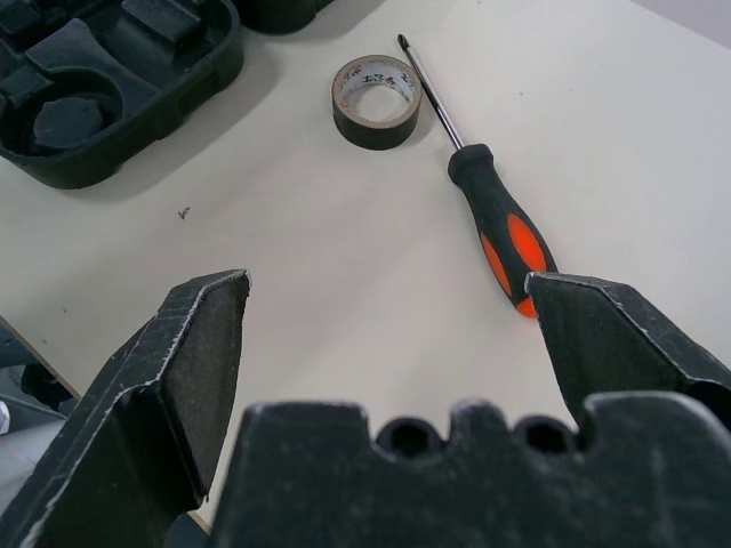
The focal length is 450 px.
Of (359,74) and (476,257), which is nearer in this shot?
(476,257)

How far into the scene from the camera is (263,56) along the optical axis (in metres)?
0.264

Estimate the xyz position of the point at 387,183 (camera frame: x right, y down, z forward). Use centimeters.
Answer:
(1.3, -4.6, 23.3)

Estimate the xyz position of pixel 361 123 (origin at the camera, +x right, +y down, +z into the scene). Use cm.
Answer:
(-0.1, -7.7, 23.2)

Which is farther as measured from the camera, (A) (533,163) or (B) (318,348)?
(A) (533,163)

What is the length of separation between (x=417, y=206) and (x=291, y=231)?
64 mm

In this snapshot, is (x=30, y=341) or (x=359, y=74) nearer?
(x=30, y=341)

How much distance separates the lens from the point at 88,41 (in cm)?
24.4

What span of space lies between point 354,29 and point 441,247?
0.153 meters

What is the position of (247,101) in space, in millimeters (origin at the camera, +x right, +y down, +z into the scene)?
(-65, -97, 252)

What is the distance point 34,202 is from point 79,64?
7.9 cm

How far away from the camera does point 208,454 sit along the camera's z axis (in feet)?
0.226

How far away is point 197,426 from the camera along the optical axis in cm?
6.5

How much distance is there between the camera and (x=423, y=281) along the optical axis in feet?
0.690

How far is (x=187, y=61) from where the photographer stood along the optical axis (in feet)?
0.834

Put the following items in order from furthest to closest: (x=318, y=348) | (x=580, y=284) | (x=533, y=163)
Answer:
(x=533, y=163) → (x=318, y=348) → (x=580, y=284)

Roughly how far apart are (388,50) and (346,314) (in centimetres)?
16.4

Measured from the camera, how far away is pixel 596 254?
216 millimetres

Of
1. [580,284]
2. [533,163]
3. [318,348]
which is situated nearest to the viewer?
[580,284]

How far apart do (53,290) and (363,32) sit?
222mm

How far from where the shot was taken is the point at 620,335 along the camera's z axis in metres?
0.070

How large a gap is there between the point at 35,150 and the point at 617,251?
0.293 meters

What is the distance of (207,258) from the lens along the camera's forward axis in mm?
216
